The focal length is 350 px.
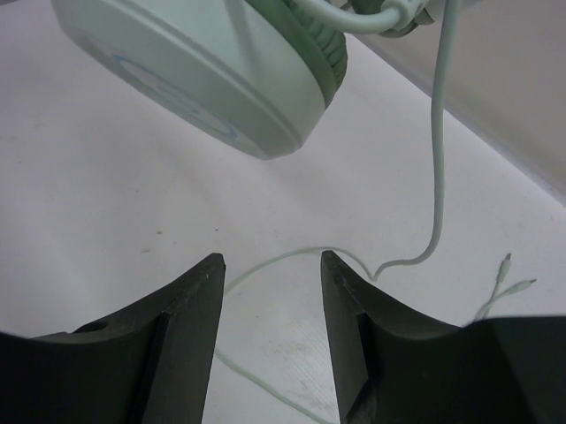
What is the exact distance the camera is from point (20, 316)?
379 millimetres

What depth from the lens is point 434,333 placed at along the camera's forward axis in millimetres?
65

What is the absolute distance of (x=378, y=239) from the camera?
1.514ft

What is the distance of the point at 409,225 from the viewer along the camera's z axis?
0.476 m

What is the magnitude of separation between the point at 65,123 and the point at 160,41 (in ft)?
1.675

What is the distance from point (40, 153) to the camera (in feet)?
1.551

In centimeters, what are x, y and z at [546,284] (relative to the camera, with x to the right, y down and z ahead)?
(34.6, 9.3, 45.6)

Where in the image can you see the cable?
(436, 177)

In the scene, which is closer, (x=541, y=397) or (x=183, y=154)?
(x=541, y=397)

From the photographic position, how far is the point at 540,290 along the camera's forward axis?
0.451m

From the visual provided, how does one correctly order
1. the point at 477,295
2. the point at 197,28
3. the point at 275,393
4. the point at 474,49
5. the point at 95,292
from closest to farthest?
the point at 197,28, the point at 275,393, the point at 95,292, the point at 477,295, the point at 474,49

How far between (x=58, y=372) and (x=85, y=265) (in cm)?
42.1

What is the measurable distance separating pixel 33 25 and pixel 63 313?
50.1 cm

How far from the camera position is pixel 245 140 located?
0.391 ft

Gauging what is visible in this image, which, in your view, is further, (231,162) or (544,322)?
(231,162)

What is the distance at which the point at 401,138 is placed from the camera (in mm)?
546

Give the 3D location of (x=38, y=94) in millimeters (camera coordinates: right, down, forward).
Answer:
(-369, -179, 517)

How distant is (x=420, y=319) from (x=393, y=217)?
419 millimetres
